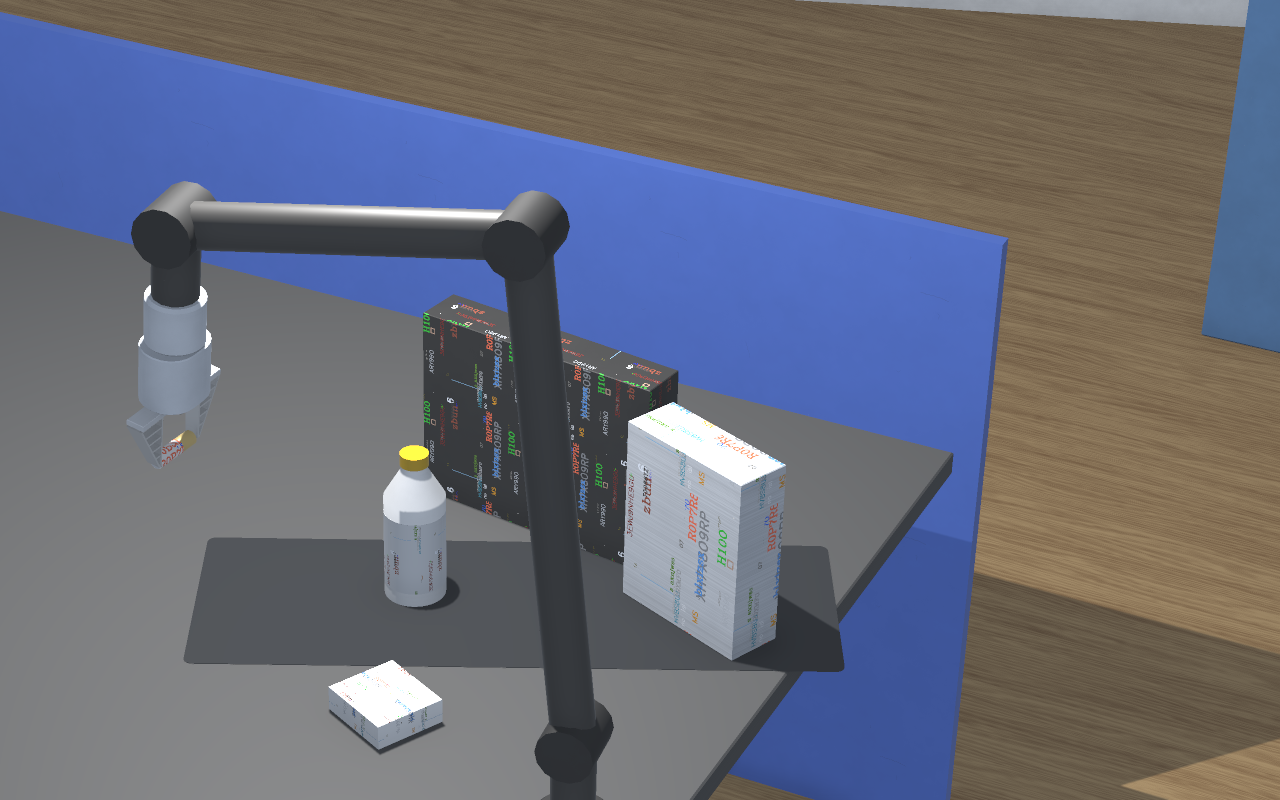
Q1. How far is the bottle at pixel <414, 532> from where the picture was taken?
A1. About 9.6ft

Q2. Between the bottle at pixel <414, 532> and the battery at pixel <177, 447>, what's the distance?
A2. About 1.3ft

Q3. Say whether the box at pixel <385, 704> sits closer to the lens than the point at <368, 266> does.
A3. Yep

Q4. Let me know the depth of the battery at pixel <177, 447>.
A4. About 8.4ft

